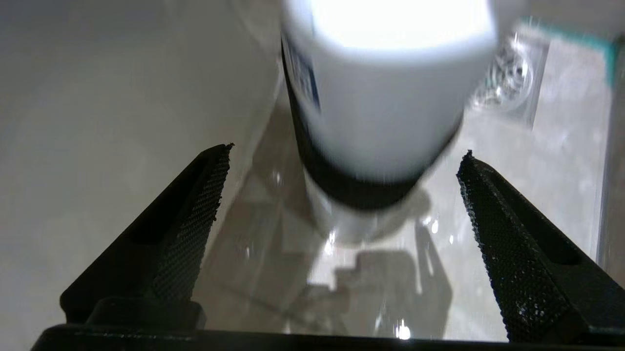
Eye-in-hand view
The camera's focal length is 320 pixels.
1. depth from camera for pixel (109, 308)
0.058 m.
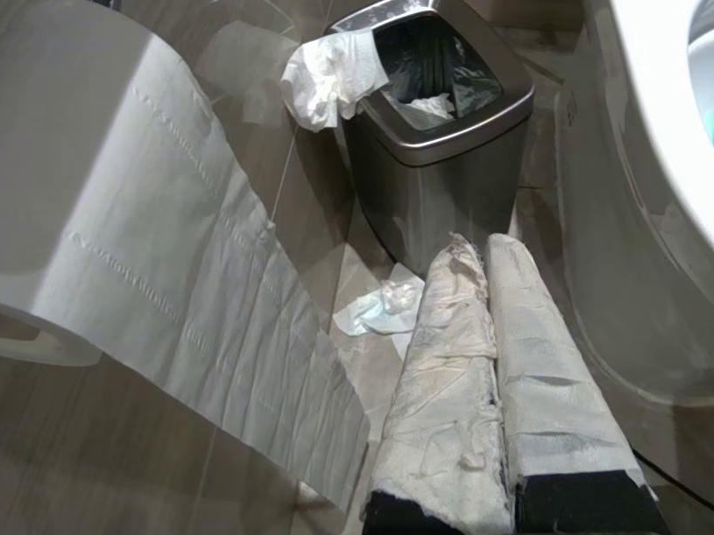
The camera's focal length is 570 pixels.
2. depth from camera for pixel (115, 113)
0.186 m.
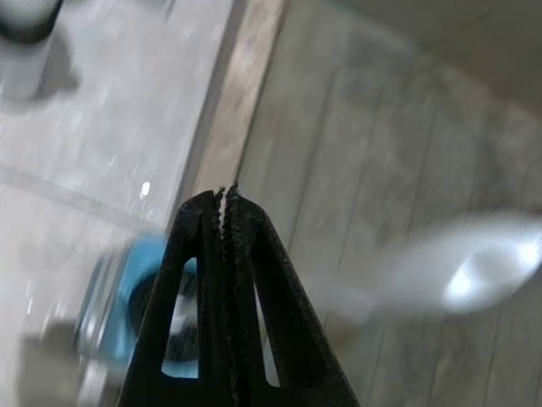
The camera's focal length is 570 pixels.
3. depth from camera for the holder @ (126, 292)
0.392 m.
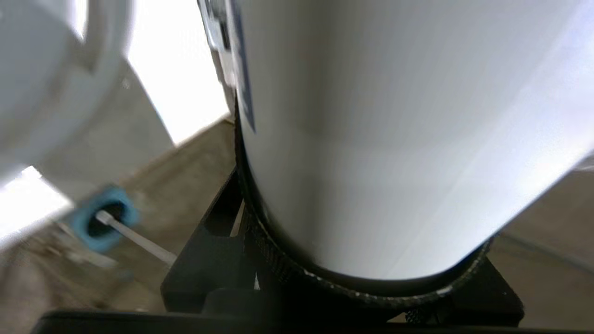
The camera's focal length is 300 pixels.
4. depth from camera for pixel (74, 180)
0.250 m.
